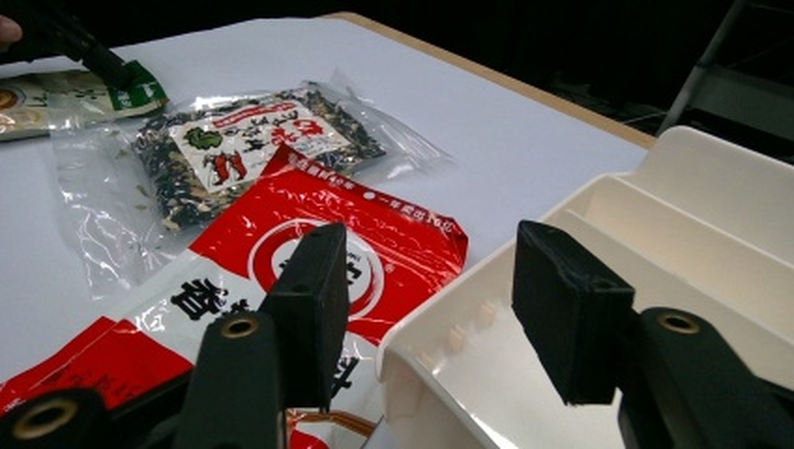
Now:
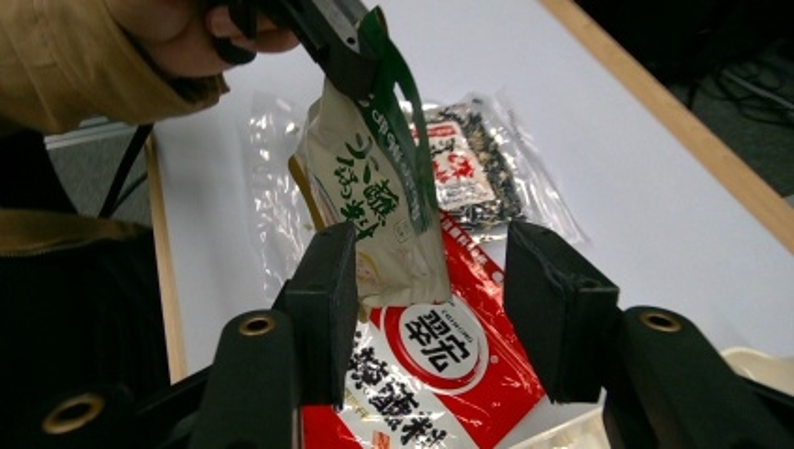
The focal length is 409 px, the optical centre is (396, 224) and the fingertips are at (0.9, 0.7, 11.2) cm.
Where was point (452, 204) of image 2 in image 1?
[308, 156]
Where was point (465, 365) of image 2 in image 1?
[360, 284]
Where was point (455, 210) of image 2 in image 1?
[313, 159]
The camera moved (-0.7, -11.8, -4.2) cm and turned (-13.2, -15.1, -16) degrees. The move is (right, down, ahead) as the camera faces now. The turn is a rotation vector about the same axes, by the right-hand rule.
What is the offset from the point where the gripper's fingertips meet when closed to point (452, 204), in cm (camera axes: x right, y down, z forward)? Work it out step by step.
Match in image 1: (308, 156)
Lens distortion: small
Without the rotation = (308, 156) rotated by (13.2, 15.1, 16) degrees = (451, 48)
Parallax in y = 48 - 204 = -156 px
Pixels from centre = 48 - 224 = -176 px
Depth = (focal length · move down - pixels from centre · move ahead) / parallax = (409 · (-11.8) - (-176) · (-4.2)) / (-156) = (-4826.2 - 739.2) / (-156) = -5565.4 / (-156) = 35.7 cm
Right of the camera = (x - centre x) · depth / focal length = (452 - 396) · 35.7 / 409 = 4.9 cm
Down from the camera = (y - centre y) · depth / focal length = (204 - 224) · 35.7 / 409 = -1.7 cm
Offset = (right, down, depth) - fingertips = (4.9, -1.7, 35.7) - (0.9, 0.7, 11.2) = (4.0, -2.4, 24.5) cm
Between the fingers? no
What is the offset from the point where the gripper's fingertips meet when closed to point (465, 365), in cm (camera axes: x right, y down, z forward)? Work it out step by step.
Match in image 1: (360, 284)
Lens distortion: small
Without the rotation = (360, 284) rotated by (13.2, 15.1, 16) degrees = (466, 193)
Parallax in y = 193 - 365 = -172 px
Pixels from centre = 193 - 224 = -31 px
Depth = (focal length · move down - pixels from centre · move ahead) / parallax = (409 · (-11.8) - (-31) · (-4.2)) / (-172) = (-4826.2 - 130.2) / (-172) = -4956.4 / (-172) = 28.8 cm
Right of the camera = (x - centre x) · depth / focal length = (465 - 396) · 28.8 / 409 = 4.9 cm
Down from the camera = (y - centre y) · depth / focal length = (365 - 224) · 28.8 / 409 = 9.9 cm
Offset = (right, down, depth) - fingertips = (4.9, 9.9, 28.8) - (0.9, 0.7, 11.2) = (4.0, 9.2, 17.6) cm
Between the fingers? no
